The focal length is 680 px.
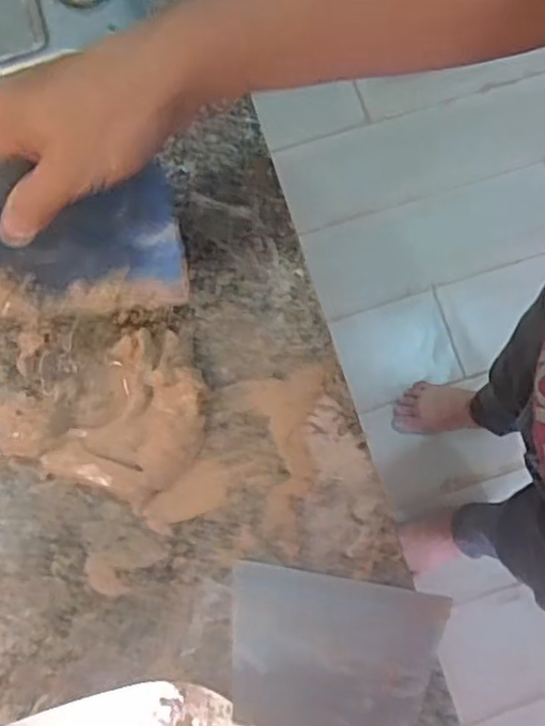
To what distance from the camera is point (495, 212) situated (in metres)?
1.53

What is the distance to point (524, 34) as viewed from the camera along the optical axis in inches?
14.09

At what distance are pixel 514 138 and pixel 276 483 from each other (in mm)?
1241

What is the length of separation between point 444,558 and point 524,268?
24.73 inches

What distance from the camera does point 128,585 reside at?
0.46 metres

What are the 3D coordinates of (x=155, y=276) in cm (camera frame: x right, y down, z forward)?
(-7.5, -5.6, 44.3)

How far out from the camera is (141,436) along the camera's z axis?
0.47m

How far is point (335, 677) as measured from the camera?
44.7cm

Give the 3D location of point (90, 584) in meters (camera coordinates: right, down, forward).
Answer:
(-0.120, 0.147, 0.464)

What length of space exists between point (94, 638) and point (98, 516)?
0.08 meters

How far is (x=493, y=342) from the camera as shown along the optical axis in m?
1.41

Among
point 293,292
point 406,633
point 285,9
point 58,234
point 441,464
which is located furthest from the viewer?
point 441,464

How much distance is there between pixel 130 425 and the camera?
0.47 metres

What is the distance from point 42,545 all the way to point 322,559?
0.619ft

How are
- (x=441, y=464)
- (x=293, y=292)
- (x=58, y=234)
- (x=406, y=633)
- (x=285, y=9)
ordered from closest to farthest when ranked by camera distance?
(x=285, y=9)
(x=58, y=234)
(x=406, y=633)
(x=293, y=292)
(x=441, y=464)

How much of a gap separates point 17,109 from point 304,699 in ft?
1.27

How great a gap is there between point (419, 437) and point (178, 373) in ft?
3.21

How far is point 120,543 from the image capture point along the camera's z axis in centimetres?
46.9

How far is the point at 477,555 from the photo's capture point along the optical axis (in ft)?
4.04

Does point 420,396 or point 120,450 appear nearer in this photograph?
point 120,450

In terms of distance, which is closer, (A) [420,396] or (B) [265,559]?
(B) [265,559]

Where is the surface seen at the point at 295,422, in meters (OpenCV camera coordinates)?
(0.017, 0.042, 0.479)

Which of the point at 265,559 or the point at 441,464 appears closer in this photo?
the point at 265,559
